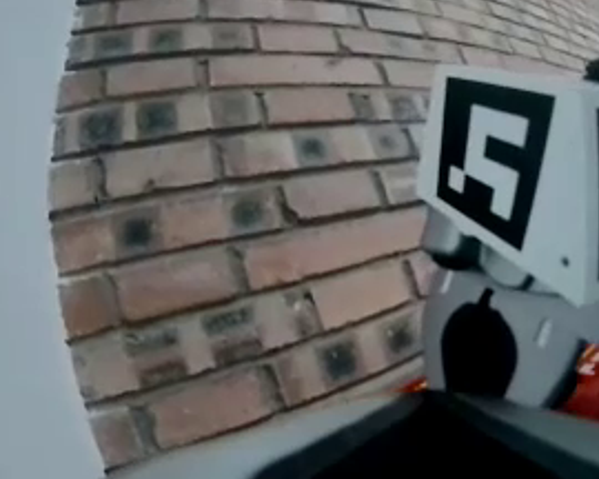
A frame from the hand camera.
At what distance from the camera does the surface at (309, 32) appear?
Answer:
It's about 44 cm away.
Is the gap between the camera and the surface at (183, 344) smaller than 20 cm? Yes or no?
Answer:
No.
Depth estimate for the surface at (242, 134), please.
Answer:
Close to 39 cm.
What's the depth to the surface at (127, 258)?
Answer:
I'd say 33 cm.
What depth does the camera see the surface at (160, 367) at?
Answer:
I'd estimate 31 cm.
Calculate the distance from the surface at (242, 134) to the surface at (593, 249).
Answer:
37 cm or so.
